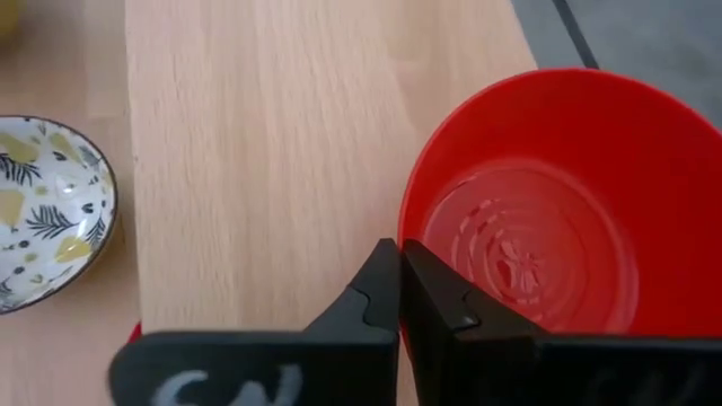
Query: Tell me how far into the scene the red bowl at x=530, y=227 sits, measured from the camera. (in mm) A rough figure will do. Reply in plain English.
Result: The estimated depth of the red bowl at x=530, y=227 from the camera is 153 mm.
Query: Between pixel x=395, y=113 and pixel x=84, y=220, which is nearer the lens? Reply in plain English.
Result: Of pixel x=395, y=113 and pixel x=84, y=220, the one nearer the lens is pixel x=395, y=113.
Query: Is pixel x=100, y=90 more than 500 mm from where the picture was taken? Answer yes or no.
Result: no
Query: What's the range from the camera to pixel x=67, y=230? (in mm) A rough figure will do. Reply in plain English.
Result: In camera coordinates, pixel x=67, y=230 has a depth of 250 mm.
